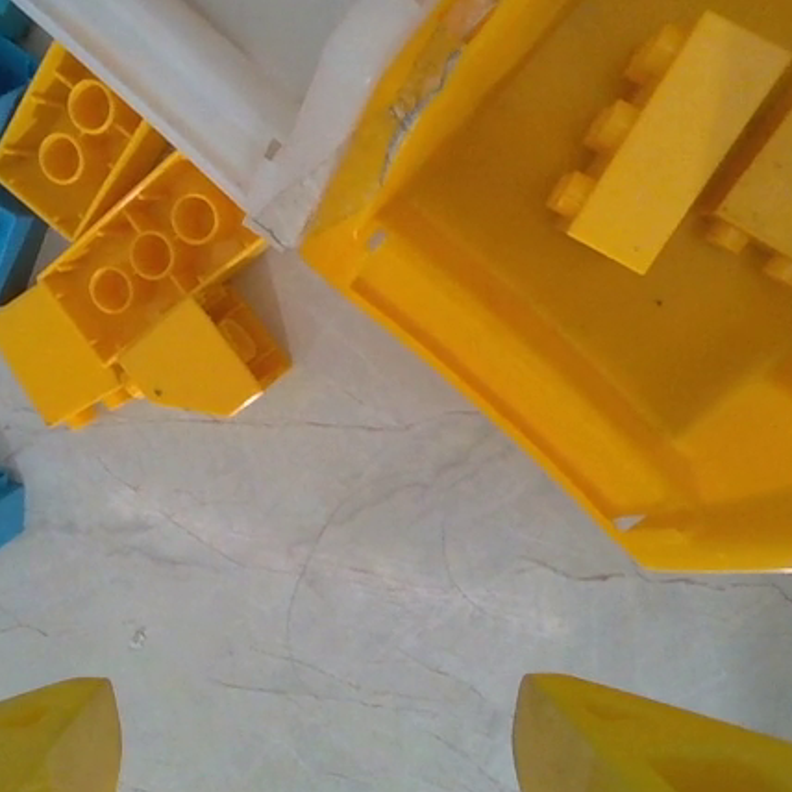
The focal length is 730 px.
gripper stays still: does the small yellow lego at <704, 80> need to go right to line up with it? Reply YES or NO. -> NO
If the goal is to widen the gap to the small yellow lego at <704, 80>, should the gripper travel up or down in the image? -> Down
